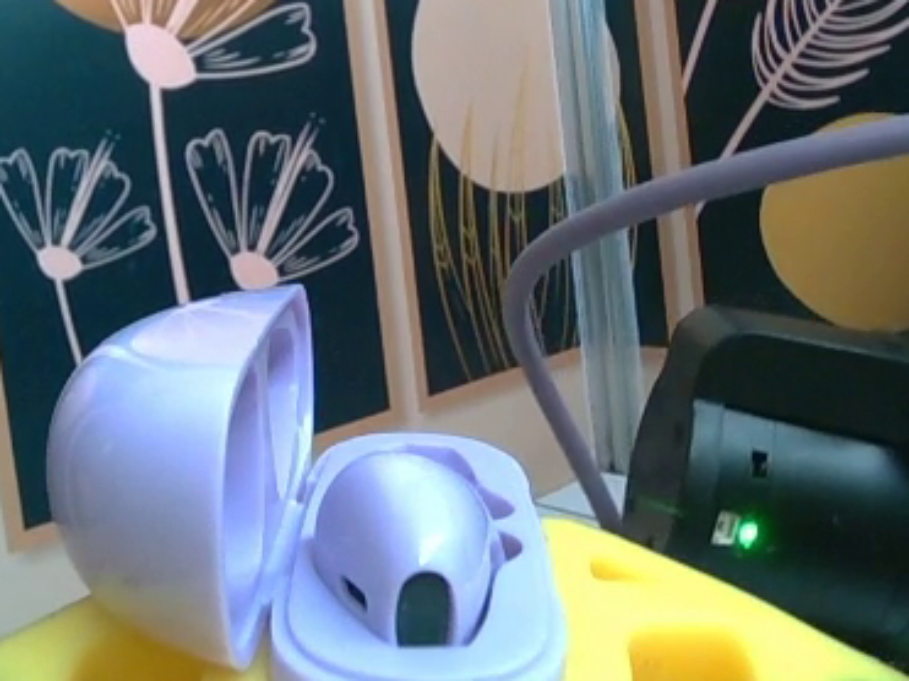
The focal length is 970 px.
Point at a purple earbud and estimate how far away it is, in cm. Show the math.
Location: (407, 549)
Edges: (317, 519), (492, 575)
Size in pixels = √((492 − 317)² + (575 − 519)²) = 184 px
Actual size ≈ 1.3 cm
Depth = focal length × actual size ÷ size in pixels = 970 × 1.3 ÷ 184 = 6.9 cm
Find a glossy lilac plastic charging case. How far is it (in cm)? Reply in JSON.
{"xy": [189, 500], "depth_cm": 6.1}
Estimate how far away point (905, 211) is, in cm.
76.0
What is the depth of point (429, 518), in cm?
6.7
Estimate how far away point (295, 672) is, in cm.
6.0
